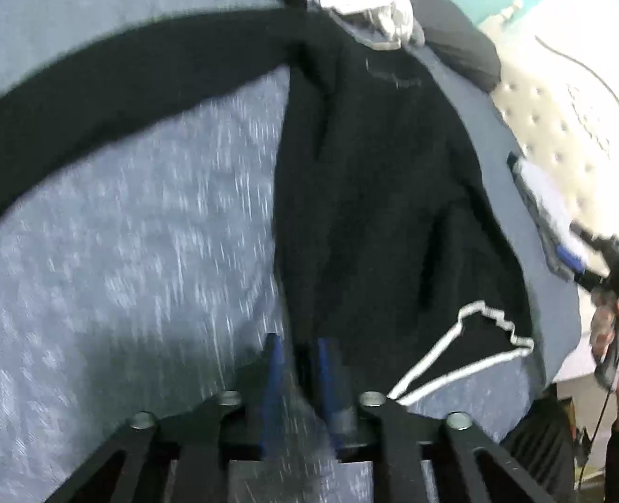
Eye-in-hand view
**Question:** Give the depth of the spot at pixel (232, 118) relative to the camera.
**Answer:** 0.209 m

**Question:** So how much further back is the spot at pixel (497, 191) than the spot at pixel (272, 28), then?
**Answer:** 0.297 m

**Question:** How far into the scene is the spot at pixel (380, 174), counting from the camera?
**Answer:** 0.264 m

**Question:** How big is the depth gap between the spot at pixel (431, 201) and the spot at pixel (352, 305)?
**Answer:** 0.112 m

**Question:** How far from the camera would you say the spot at pixel (301, 208) is?
**Answer:** 0.202 m

